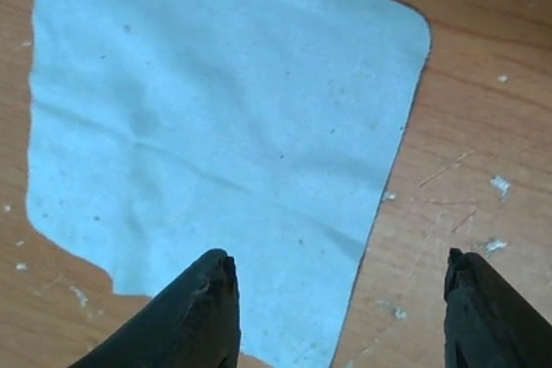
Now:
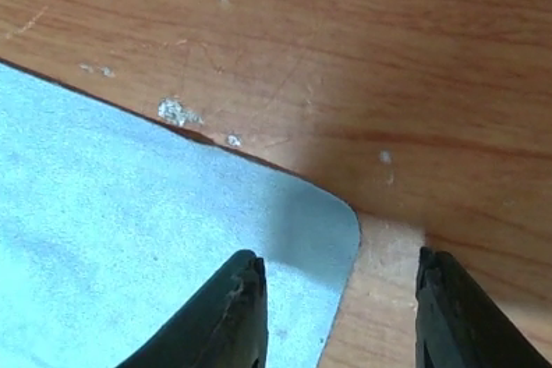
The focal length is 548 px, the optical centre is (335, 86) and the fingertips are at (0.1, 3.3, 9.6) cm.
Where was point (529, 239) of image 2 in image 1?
[546, 31]
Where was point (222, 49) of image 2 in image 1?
out of view
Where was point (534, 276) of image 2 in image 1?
[551, 61]
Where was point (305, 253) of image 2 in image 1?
[392, 56]
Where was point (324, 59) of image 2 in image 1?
out of view
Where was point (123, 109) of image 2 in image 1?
out of view
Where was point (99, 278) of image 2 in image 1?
[247, 93]
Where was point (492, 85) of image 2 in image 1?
out of view
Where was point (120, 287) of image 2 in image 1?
[261, 100]
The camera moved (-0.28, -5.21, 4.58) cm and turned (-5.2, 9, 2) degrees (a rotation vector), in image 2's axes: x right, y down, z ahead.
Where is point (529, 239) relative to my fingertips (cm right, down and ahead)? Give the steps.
In image 1: (546, 31)
Lens distortion: small
Without the rotation = (546, 31) rotated by (5.2, -9, -2) degrees = (451, -22)
Shift in y = -22 - 239 = -261 px
Pixels from centre = -22 - 86 = -108 px
Depth = (focal length * move down - pixels from centre * move ahead) / shift = (548 * (-5.21) - (-108) * 4.58) / (-261) = (-2855.08 - (-494.64)) / (-261) = -2360.44 / (-261) = 9.0 cm
Right of the camera = (x - centre x) * depth / focal length = (529 - 335) * 9.0 / 548 = 3.2 cm
Down from the camera = (y - centre y) * depth / focal length = (239 - 86) * 9.0 / 548 = 2.5 cm
Offset = (right, down, depth) - fingertips = (3.2, 2.5, 9.0) - (0.1, 3.3, 9.6) = (3.1, -0.8, -0.6) cm
Between the fingers? maybe
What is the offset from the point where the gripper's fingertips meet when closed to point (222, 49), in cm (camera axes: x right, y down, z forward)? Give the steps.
In image 1: out of view, so can't triangulate
Estimated depth ≈ 9.2 cm
Right of the camera = (x - centre x) * depth / focal length = (222 - 335) * 9.2 / 548 = -1.9 cm
Down from the camera = (y - centre y) * depth / focal length = (49 - 86) * 9.2 / 548 = -0.6 cm
Offset = (right, down, depth) - fingertips = (-1.9, -0.6, 9.2) - (0.1, 3.3, 9.6) = (-2.0, -3.9, -0.4) cm
Between the fingers? no
